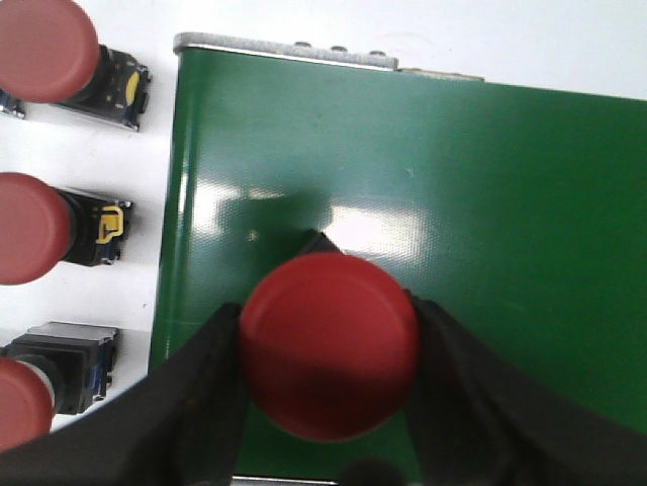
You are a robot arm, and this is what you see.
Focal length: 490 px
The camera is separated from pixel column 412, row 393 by 4.6 in.
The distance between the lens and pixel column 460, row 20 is 10.0 in.
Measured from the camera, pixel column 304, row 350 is 4.1 in away.
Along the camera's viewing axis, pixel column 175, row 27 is 9.6 in out.
